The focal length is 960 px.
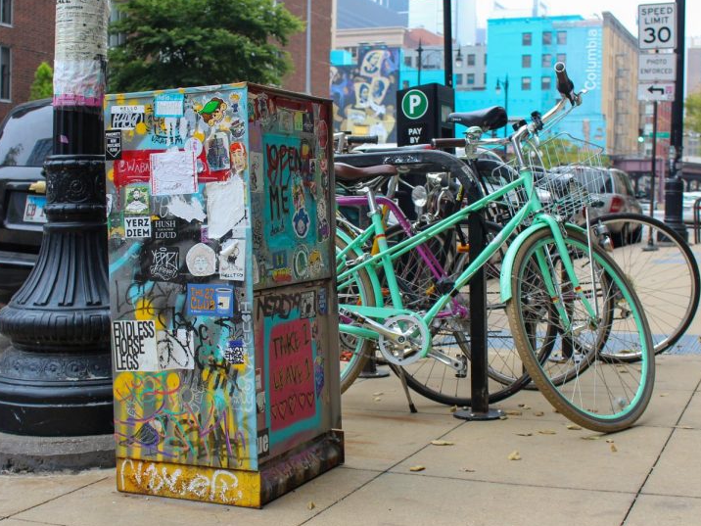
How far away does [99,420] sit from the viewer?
4427 millimetres

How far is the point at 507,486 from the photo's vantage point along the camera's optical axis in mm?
3988

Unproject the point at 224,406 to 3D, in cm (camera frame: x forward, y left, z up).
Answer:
(373, 49, -55)

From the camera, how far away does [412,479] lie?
412 cm

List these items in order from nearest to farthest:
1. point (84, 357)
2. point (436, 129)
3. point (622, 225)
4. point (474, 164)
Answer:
point (84, 357), point (474, 164), point (622, 225), point (436, 129)

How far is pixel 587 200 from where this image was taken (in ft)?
16.4

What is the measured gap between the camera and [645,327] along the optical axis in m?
4.93

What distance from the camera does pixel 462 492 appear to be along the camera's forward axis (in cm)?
392

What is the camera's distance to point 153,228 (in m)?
3.84

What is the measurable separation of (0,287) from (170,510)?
4376 mm

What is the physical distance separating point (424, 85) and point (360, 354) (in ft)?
11.8

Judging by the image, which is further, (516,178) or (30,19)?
(30,19)

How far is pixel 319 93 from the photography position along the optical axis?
5708 cm

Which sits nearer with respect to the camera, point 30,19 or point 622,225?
point 622,225

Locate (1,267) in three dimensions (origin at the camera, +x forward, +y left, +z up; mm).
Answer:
(7494, 2727, -38)

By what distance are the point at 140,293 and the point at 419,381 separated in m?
2.47

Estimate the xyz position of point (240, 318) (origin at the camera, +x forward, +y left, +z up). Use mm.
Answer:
(3678, 420, -213)

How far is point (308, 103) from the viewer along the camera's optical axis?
416 centimetres

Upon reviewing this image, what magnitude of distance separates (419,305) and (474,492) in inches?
60.8

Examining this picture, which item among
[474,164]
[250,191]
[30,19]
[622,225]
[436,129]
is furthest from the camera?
[30,19]

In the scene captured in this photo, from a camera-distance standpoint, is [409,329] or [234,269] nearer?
[234,269]

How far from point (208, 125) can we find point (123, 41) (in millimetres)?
33768

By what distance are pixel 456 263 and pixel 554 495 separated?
1.79 m
